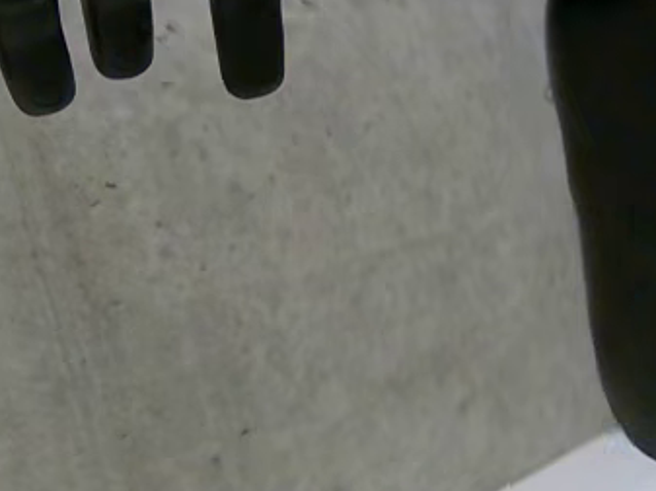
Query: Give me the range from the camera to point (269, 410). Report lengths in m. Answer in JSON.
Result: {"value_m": 0.735}
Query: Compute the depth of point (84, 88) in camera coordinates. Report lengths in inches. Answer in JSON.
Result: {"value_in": 27.9}
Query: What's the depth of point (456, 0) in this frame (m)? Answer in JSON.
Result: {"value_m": 1.034}
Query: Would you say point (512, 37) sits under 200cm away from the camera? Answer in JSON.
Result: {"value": true}
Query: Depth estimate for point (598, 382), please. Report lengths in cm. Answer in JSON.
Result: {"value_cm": 101.4}
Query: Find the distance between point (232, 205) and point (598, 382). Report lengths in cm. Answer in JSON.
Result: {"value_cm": 55.6}
